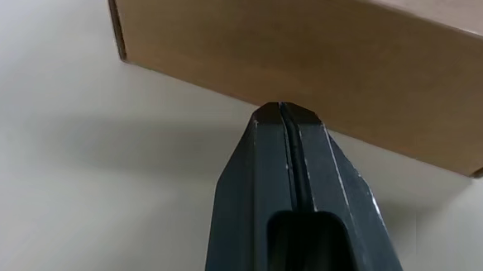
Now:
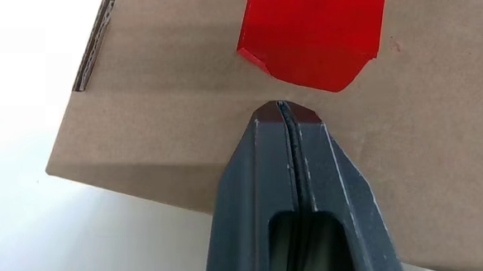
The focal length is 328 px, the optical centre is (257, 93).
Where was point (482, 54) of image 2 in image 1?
out of view
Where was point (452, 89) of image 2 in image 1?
out of view
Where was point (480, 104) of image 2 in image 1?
out of view
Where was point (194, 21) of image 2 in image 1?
out of view
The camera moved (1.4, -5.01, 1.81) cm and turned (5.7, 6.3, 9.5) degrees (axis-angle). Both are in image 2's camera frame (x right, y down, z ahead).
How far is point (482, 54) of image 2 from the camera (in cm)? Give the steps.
In image 1: out of view, so can't triangulate
Depth by eye ≈ 10.7 cm
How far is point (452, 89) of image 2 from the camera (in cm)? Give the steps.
In image 1: out of view, so can't triangulate
Depth by eye ≈ 10.4 cm
